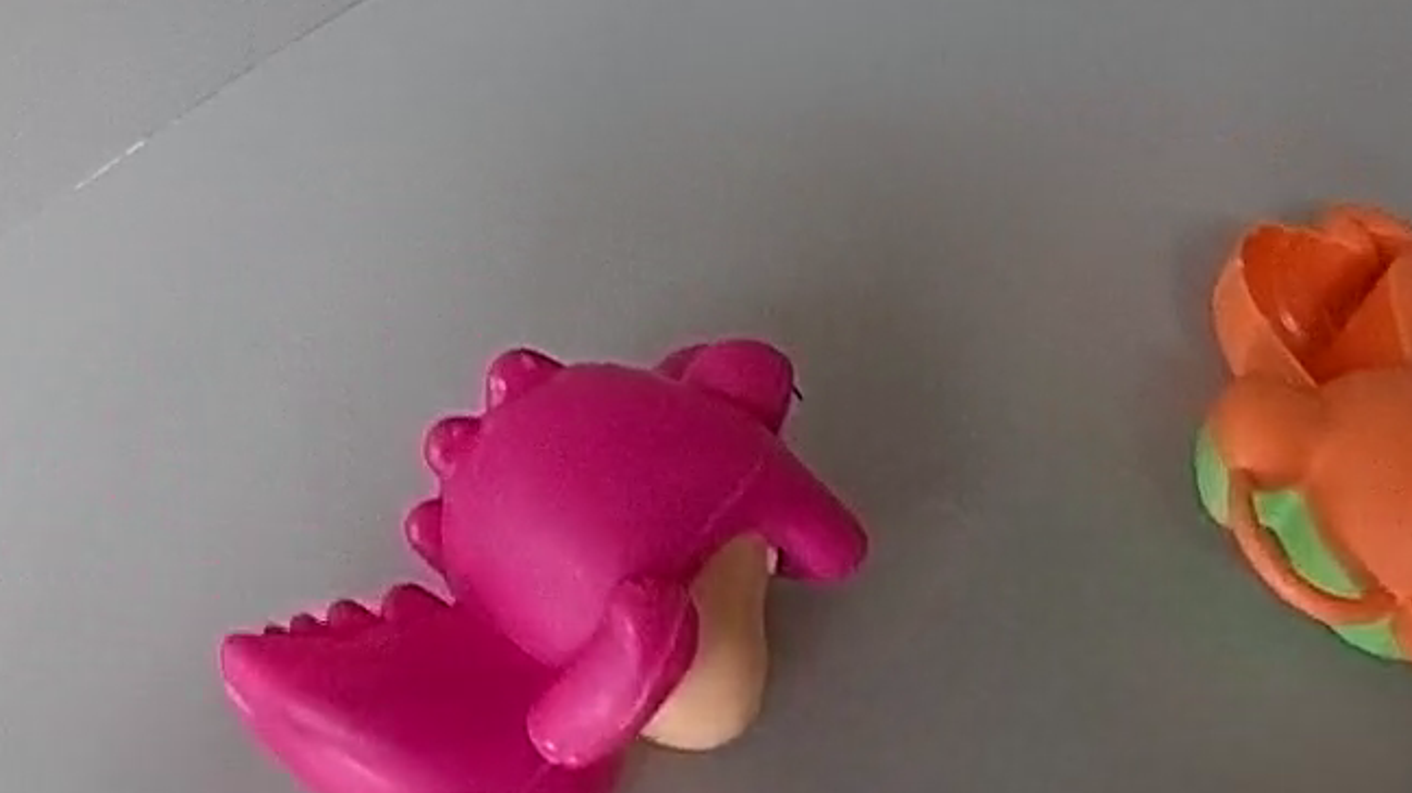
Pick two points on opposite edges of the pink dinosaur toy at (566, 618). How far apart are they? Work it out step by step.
True size ≈ 3.8 cm
Opposite edges: (433, 491), (703, 748)
Size in the image = √((703 - 433)² + (748 - 491)²) = 373 px
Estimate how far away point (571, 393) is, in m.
0.129
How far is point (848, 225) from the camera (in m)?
0.194
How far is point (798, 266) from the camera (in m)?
0.189
